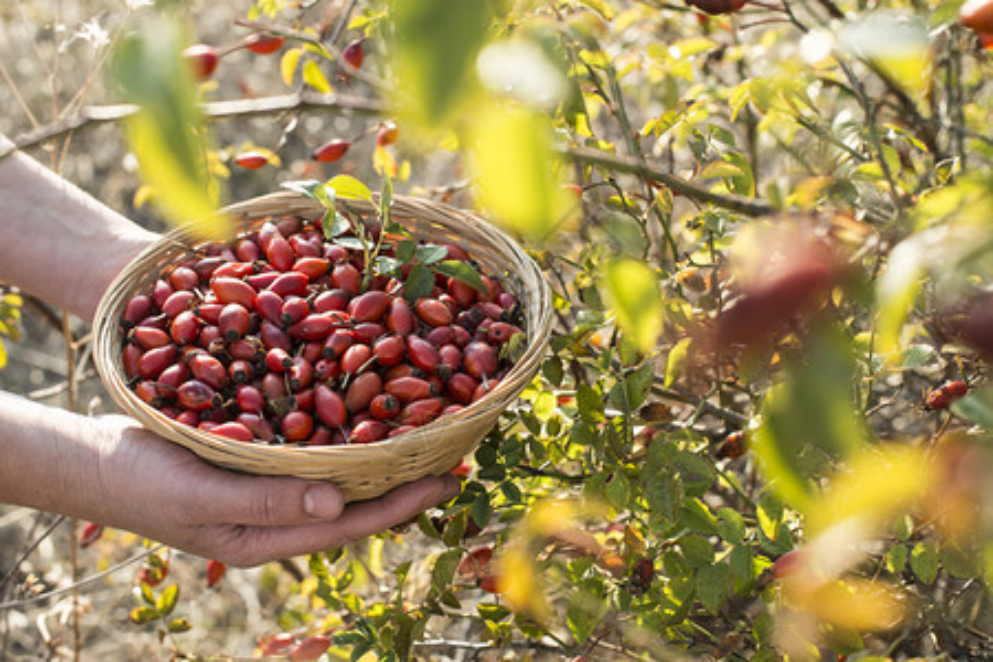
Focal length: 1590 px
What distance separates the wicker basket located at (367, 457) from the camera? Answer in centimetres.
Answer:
About 79.8 centimetres
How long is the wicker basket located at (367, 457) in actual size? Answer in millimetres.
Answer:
About 235 millimetres
